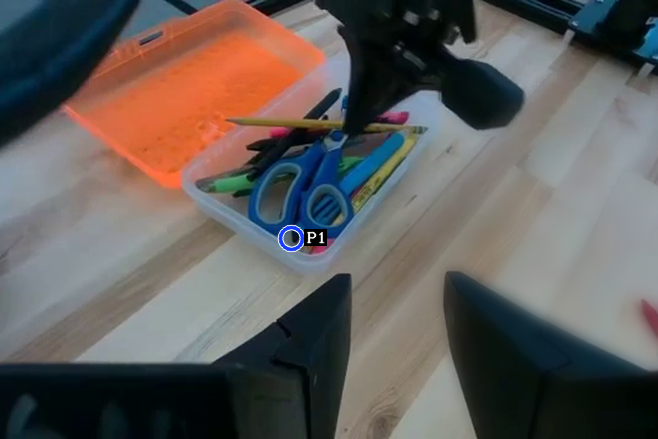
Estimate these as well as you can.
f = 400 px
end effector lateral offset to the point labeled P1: Left by 65 mm.
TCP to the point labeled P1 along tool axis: 178 mm.
